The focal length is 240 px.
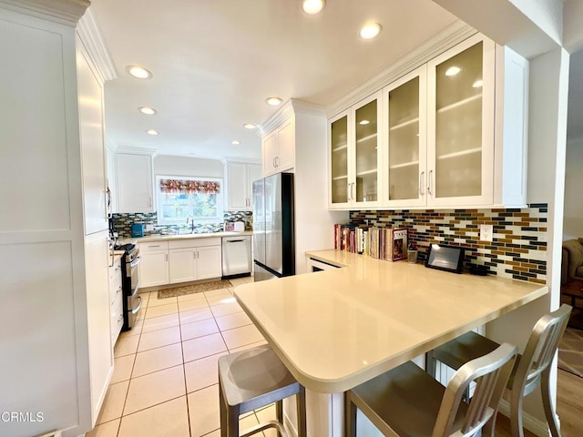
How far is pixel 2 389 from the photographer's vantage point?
3.70 ft

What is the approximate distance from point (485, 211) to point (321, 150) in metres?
1.54

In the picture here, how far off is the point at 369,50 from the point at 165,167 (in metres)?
4.11

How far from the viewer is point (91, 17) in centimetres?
128

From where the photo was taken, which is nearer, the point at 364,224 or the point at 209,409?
the point at 209,409

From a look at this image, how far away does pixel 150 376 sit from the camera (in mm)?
1898

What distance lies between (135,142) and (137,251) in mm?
1765

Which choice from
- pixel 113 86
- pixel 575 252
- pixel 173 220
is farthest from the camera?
pixel 173 220

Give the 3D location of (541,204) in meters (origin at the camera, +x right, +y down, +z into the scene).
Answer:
(1.40, -0.08, 1.34)

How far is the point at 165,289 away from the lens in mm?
3963

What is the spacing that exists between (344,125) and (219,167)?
3.29 meters

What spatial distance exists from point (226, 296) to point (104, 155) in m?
2.58

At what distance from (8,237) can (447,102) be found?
8.08 feet

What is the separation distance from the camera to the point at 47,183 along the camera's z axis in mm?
1167

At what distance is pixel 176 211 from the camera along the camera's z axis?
15.3ft

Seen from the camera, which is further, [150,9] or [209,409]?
[209,409]

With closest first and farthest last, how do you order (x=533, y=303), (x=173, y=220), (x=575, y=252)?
1. (x=533, y=303)
2. (x=575, y=252)
3. (x=173, y=220)

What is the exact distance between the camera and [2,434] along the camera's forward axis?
3.69 feet

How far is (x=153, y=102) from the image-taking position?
7.68 feet

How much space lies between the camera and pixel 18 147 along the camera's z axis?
3.67ft

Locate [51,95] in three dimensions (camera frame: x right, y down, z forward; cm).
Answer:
(-117, -60, 117)

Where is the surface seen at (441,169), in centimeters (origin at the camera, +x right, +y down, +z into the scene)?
(98, -32, 156)

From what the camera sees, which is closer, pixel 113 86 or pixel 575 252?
pixel 113 86
